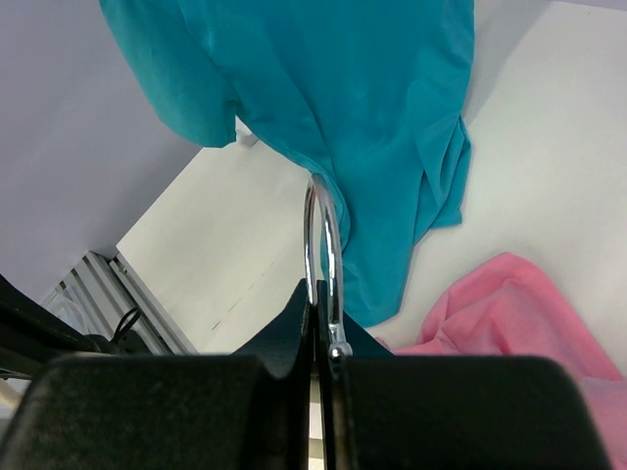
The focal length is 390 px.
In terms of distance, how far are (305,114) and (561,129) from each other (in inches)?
12.20

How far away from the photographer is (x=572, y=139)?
0.45m

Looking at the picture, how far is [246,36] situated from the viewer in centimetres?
38.8

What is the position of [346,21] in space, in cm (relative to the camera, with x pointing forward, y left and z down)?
(41.8, -3.2, -24.0)

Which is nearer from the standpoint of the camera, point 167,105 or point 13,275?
point 167,105

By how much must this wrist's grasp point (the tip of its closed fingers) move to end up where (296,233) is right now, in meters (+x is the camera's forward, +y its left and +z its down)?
(0.387, 0.028, -0.027)

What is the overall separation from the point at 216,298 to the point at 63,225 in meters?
0.31

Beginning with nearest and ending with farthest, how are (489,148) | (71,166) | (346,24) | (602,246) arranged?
1. (602,246)
2. (346,24)
3. (489,148)
4. (71,166)

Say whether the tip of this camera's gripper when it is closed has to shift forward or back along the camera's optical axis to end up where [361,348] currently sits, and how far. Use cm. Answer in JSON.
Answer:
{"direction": "back", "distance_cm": 6.5}

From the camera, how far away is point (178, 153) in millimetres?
708

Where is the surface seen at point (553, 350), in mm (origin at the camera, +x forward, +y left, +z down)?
(346, -215, 101)

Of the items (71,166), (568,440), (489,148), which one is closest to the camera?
(568,440)

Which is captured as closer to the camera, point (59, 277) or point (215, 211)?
point (215, 211)

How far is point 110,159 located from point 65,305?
264 mm

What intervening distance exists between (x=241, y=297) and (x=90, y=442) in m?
0.51

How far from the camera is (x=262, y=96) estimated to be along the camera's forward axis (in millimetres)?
441

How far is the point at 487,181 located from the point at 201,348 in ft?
1.40

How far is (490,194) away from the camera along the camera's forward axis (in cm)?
45.5

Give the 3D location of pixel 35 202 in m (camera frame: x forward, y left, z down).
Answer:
(0.586, 0.435, -0.057)

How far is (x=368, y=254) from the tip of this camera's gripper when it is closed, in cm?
32.0

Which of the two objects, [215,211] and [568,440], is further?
[215,211]

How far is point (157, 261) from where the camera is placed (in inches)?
24.24

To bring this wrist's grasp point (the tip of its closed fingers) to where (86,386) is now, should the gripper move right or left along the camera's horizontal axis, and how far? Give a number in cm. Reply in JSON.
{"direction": "left", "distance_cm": 1.8}

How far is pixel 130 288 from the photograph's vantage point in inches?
24.33

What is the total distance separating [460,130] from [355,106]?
0.14 metres

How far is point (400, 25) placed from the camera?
0.45 m

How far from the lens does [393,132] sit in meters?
0.52
